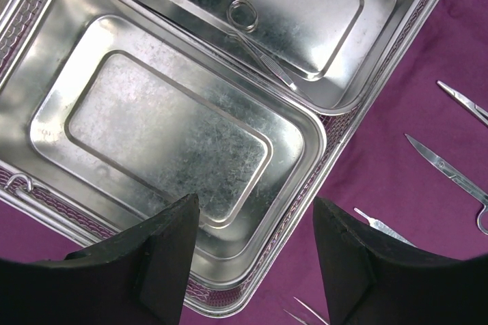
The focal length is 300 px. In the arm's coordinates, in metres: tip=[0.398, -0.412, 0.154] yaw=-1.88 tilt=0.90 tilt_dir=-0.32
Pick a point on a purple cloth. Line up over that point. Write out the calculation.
Purple cloth: at (480, 49)
Spot straight below the gripper: (253, 188)
Error right in the picture ≈ 0.216 m
Error up in the picture ≈ 0.133 m
Picture right, in the arm's axes = (cos(yaw), sin(yaw)) = (cos(-1.88), sin(-1.88)) = (-0.304, -0.953)
Picture up, in the arm's axes = (-sin(yaw), cos(yaw)) = (0.953, -0.304)
Move = error right × picture right + error up × picture up = 0.216 × (-0.304, -0.953) + 0.133 × (0.953, -0.304) = (0.061, -0.246) m
Goal = tip + move = (0.398, -0.412) + (0.061, -0.246) = (0.459, -0.658) m
Distance to move = √(0.061² + (-0.246)²) = 0.253 m
Lined up before the move (within 0.02 m)? 0.253 ≥ 0.02, so no
